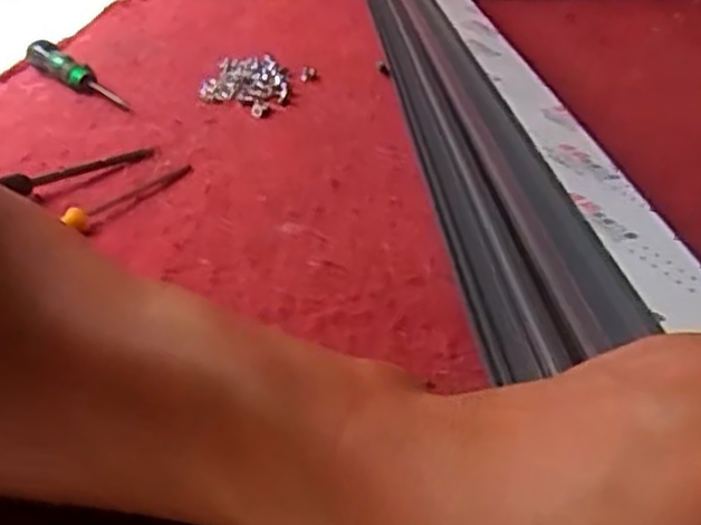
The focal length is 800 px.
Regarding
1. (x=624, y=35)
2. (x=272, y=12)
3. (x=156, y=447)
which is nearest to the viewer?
(x=156, y=447)

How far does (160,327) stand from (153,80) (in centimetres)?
50.9

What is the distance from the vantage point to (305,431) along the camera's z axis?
0.210 meters

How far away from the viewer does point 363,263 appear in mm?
438

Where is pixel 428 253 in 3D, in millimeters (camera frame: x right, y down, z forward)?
(42, -5, 446)

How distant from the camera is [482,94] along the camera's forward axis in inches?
19.56

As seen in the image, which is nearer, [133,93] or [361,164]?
[361,164]

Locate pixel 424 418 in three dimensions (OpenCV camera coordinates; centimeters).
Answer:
(1.9, 4.0, 20.5)

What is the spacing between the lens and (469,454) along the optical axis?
0.624 ft

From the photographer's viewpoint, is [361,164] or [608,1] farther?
[608,1]

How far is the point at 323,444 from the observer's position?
206 millimetres

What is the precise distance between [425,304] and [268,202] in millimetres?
142

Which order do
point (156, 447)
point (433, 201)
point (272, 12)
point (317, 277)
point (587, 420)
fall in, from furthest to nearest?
point (272, 12) > point (433, 201) > point (317, 277) > point (156, 447) > point (587, 420)

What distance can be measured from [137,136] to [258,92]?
0.403ft

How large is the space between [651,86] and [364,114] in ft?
0.842

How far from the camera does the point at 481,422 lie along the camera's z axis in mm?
197

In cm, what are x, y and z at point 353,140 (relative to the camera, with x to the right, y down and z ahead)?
(0.2, -8.8, 58.1)

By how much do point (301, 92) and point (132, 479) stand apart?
524 millimetres

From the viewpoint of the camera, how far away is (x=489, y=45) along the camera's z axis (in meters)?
0.578

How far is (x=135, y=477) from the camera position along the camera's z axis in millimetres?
232

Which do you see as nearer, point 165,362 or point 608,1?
point 165,362

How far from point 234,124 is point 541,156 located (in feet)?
0.962

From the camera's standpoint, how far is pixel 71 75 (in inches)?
27.44
